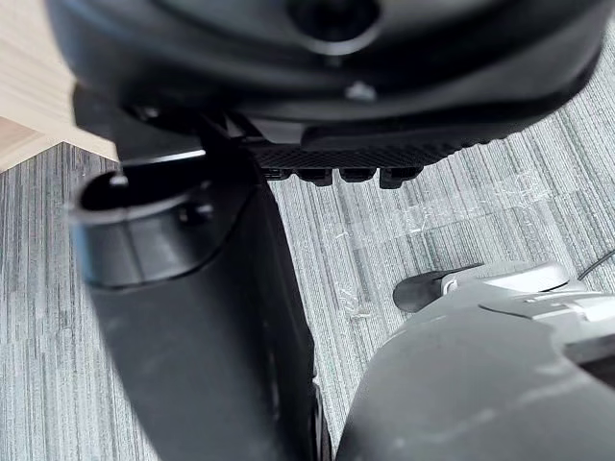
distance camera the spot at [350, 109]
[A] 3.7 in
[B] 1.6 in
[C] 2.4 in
[C]

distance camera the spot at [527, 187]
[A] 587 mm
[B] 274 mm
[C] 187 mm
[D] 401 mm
[A]

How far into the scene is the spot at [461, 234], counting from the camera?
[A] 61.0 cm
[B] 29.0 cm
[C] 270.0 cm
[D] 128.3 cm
[A]

